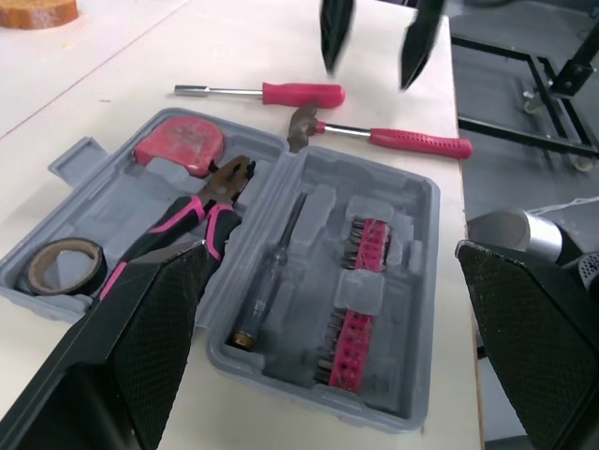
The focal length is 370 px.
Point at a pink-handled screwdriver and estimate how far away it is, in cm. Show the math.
Location: (292, 94)
Edges: (174, 90), (344, 97)
Apparent size = sqrt((344 - 174)**2 + (97 - 90)**2) = 170 px
True size ~ 17.5 cm
Depth = focal length * true size / apparent size = 370 * 17.5 / 170 = 38.1 cm
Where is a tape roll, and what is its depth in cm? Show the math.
Location: (40, 262)
Edges: (26, 266), (107, 266)
Apparent size = 107 - 26 = 81 px
True size ~ 4.6 cm
Depth = focal length * true size / apparent size = 370 * 4.6 / 81 = 21.0 cm
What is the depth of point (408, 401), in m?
0.186
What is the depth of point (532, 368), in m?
0.070
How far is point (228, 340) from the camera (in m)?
0.200
